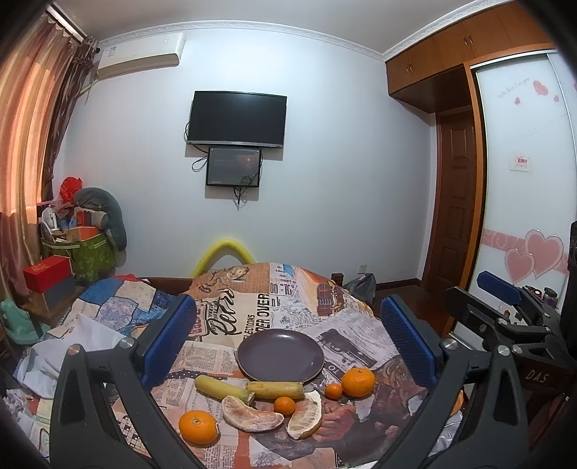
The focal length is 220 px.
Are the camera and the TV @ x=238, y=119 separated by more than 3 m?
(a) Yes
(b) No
(b)
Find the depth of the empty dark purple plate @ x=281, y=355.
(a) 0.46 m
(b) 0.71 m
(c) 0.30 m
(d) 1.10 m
(a)
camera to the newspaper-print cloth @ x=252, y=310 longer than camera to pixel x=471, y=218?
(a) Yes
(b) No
(b)
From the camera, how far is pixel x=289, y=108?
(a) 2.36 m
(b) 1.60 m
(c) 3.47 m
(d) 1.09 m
(b)
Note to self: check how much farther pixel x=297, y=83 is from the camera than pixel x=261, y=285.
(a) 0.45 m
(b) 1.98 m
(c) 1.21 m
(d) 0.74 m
(d)
